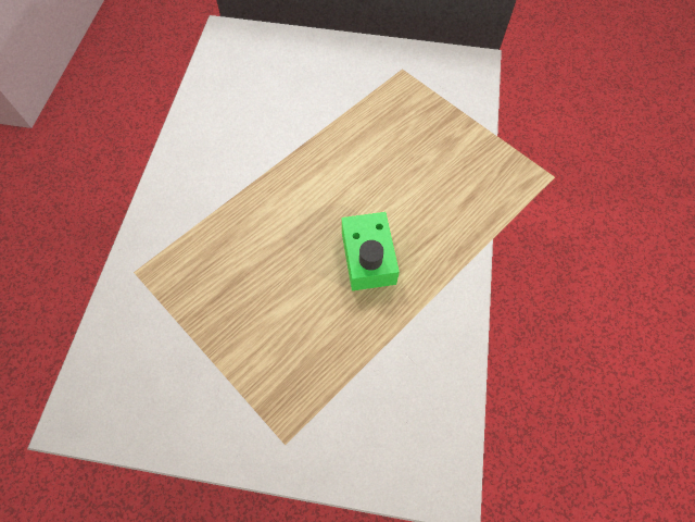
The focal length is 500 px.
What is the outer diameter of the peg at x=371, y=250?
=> 3.1 centimetres.
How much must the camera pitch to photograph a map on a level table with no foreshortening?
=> 26 degrees.
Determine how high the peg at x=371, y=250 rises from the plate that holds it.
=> 2.6 centimetres.
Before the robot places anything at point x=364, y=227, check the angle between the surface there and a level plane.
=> 1 degree.
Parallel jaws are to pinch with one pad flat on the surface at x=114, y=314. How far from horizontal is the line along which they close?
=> 90 degrees.
